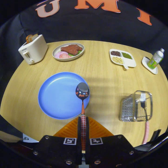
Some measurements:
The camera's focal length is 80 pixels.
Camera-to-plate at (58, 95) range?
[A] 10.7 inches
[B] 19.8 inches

[A]

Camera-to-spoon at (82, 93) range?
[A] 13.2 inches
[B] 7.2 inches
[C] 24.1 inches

[B]

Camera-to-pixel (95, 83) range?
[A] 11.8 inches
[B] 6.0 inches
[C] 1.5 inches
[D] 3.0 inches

[A]

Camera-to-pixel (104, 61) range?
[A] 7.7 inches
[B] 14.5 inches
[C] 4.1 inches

[B]

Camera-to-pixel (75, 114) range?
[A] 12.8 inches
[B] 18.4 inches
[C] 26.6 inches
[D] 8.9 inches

[D]

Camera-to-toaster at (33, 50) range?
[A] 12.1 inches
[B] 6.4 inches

[A]

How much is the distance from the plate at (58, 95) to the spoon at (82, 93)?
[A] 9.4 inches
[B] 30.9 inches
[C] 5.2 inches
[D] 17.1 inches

[C]

